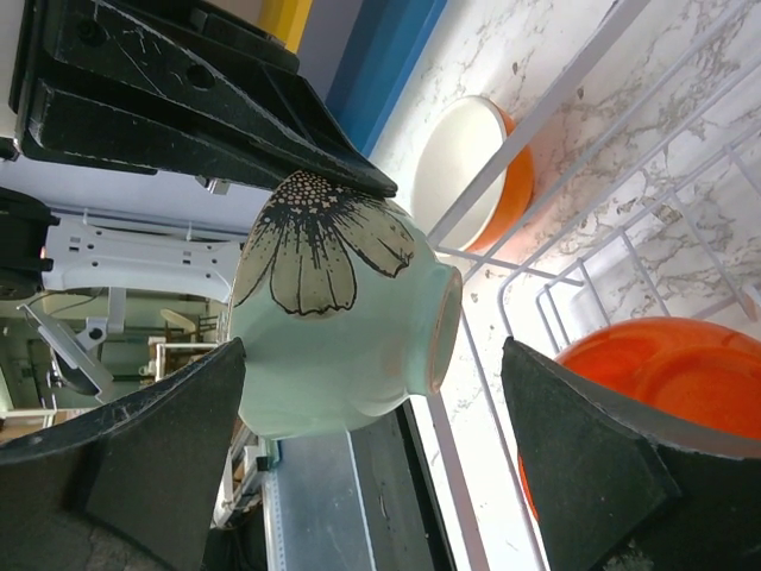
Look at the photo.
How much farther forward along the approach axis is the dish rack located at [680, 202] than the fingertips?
11.0 cm in the pointing direction.
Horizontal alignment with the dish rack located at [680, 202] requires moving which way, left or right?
It's right for the dish rack located at [680, 202].
